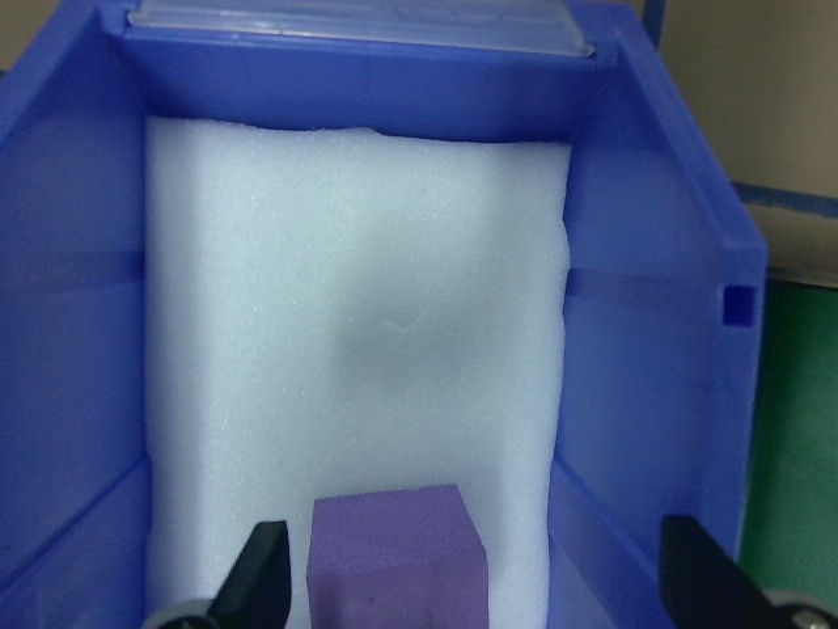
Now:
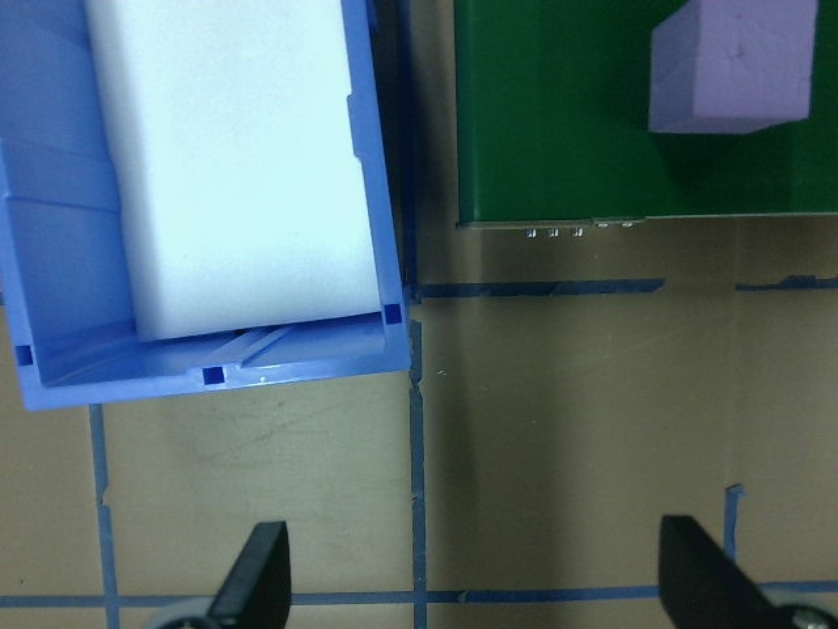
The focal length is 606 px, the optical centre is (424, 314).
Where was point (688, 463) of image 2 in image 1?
out of view
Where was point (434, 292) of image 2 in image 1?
out of view
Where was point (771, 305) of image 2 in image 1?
out of view
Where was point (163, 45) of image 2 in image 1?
[262, 285]
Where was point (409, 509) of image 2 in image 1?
out of view
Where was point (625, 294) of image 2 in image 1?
out of view
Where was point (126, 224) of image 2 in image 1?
[152, 543]
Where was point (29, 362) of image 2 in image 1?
out of view
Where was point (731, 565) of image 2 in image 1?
on the gripper
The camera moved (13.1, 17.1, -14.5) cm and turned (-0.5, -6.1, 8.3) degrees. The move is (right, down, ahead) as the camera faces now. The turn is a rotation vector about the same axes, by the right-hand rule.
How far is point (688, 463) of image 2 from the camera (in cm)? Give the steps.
Match in image 1: out of view, so can't triangulate
Estimated depth ~ 46.5 cm
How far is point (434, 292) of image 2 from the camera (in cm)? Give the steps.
Match in image 1: out of view, so can't triangulate
Estimated depth ~ 45.1 cm
